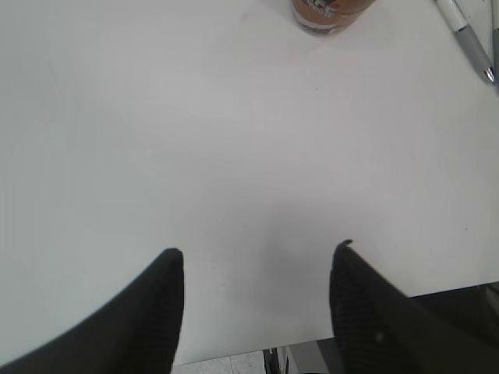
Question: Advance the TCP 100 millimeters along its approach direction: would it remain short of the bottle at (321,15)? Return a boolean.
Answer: True

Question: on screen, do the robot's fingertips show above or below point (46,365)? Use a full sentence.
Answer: The robot's fingertips appear above point (46,365) in the image.

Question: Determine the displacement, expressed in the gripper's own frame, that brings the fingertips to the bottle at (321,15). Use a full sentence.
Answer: The fingertips will meet the bottle at (321,15) after a gripper-frame move of 47 millimeters right, 79 millimeters up and 196 millimeters forward.

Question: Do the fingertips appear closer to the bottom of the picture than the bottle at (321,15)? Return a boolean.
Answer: True.

